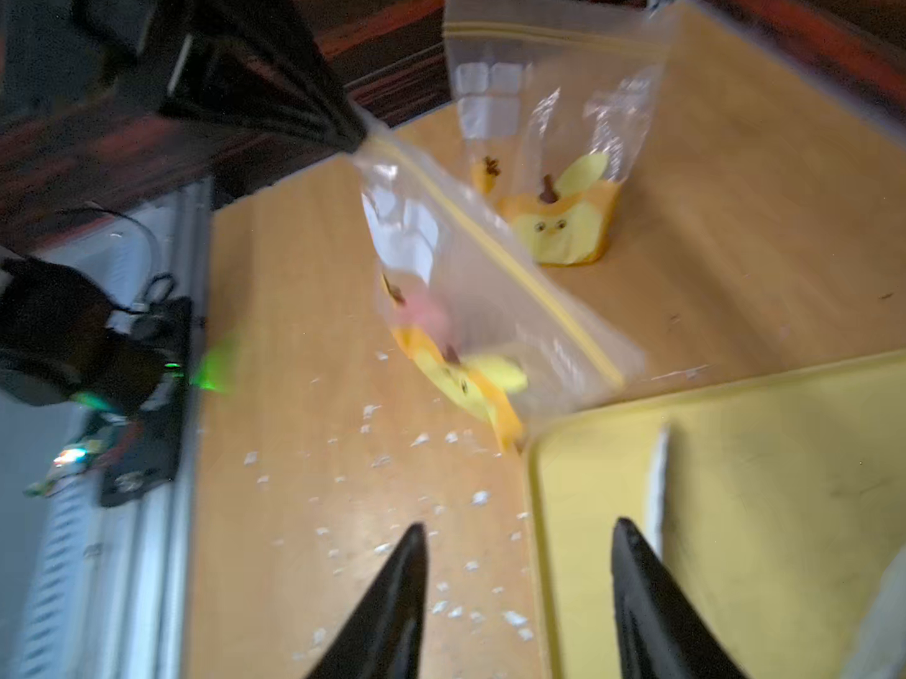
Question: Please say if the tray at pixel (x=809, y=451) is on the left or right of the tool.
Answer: Right

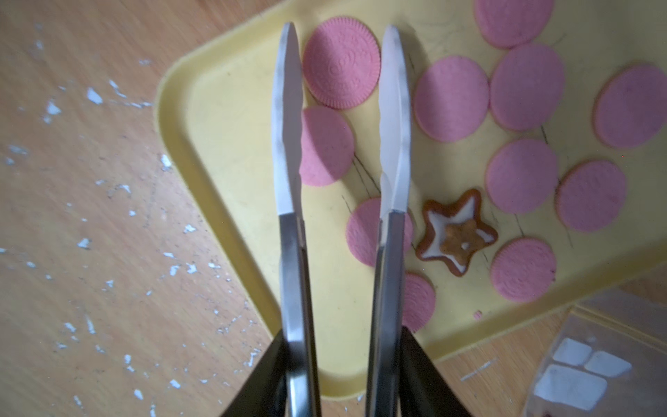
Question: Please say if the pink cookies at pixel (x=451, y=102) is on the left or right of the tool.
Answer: Right

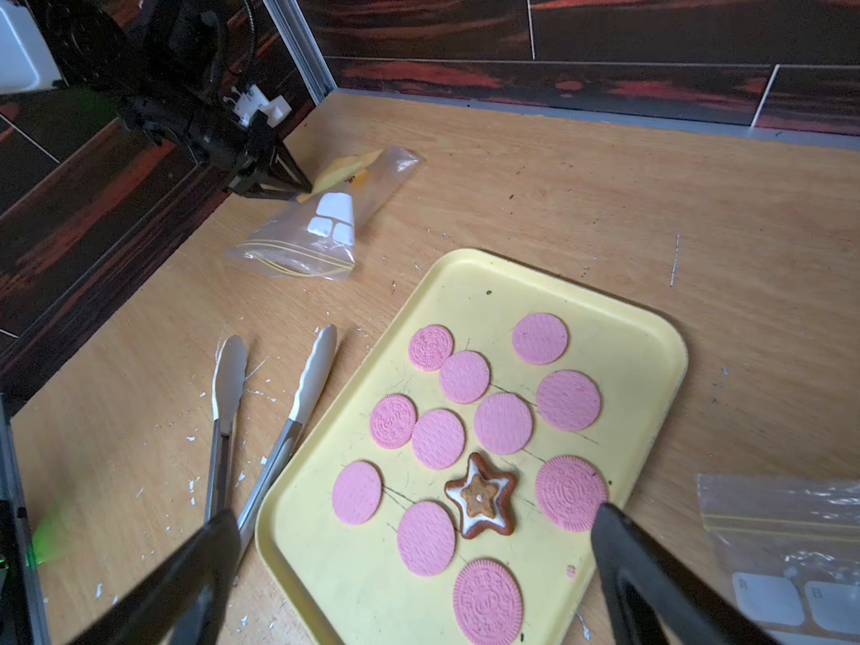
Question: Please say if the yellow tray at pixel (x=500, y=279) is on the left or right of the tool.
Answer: Right

